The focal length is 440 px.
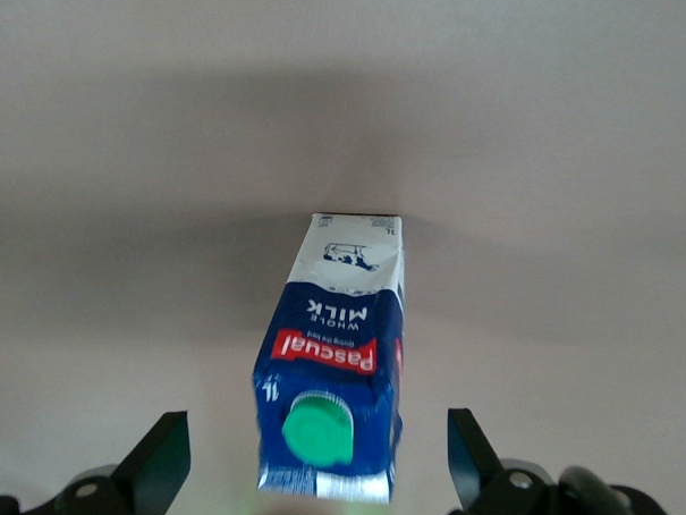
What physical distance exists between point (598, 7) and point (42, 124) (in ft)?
1.40

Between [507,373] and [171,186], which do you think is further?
[507,373]

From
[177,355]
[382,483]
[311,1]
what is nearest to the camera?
[382,483]

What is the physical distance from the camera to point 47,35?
32.9cm

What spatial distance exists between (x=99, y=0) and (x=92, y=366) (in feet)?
1.18

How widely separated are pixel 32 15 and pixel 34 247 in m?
0.20

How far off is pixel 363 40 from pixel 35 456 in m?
0.63

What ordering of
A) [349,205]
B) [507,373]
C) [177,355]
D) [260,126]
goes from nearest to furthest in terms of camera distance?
[260,126] → [349,205] → [507,373] → [177,355]

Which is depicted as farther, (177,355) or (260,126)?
(177,355)

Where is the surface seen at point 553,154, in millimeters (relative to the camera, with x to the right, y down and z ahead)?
(161, -79, 332)

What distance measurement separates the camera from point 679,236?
351 millimetres

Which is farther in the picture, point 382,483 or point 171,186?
point 171,186

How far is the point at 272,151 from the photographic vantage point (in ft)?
1.16

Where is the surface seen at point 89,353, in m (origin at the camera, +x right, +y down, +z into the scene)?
(-0.273, 0.103, 0.471)

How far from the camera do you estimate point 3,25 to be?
0.33 meters

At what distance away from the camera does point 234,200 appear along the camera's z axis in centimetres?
37.4

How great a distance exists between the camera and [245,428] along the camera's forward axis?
501 mm

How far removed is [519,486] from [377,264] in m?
0.20

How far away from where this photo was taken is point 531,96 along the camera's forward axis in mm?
315

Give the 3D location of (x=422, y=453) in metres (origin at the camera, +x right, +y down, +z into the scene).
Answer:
(0.089, 0.220, 0.492)

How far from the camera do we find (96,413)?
20.19 inches

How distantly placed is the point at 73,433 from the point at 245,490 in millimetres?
222

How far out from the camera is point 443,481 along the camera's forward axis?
20.08 inches
